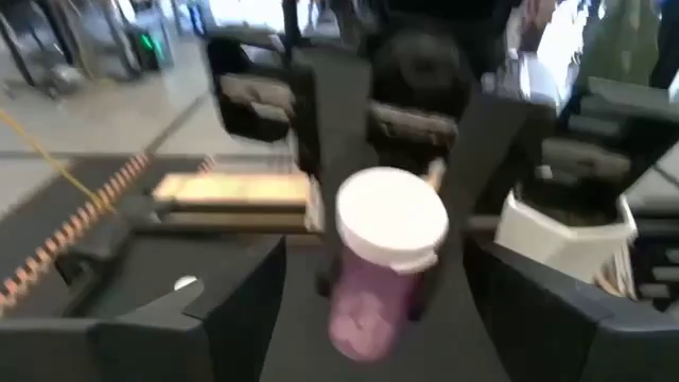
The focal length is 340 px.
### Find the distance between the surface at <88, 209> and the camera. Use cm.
197.3

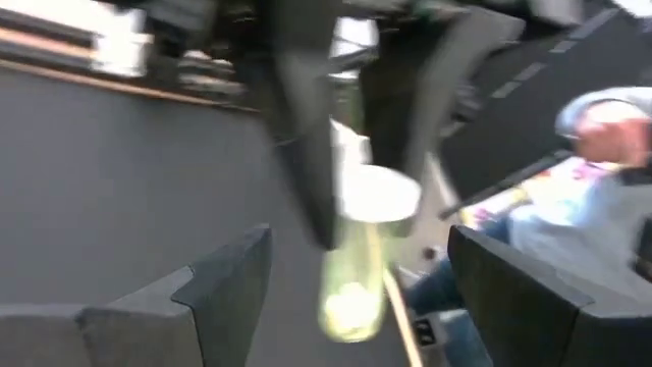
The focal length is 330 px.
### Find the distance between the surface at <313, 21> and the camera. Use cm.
8.9

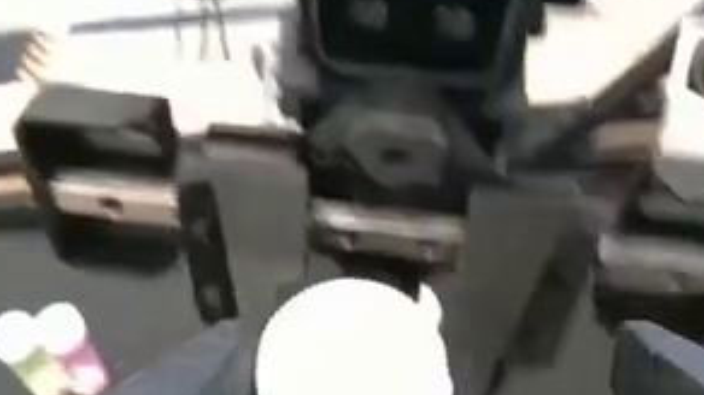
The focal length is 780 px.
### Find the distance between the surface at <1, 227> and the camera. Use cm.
59.7

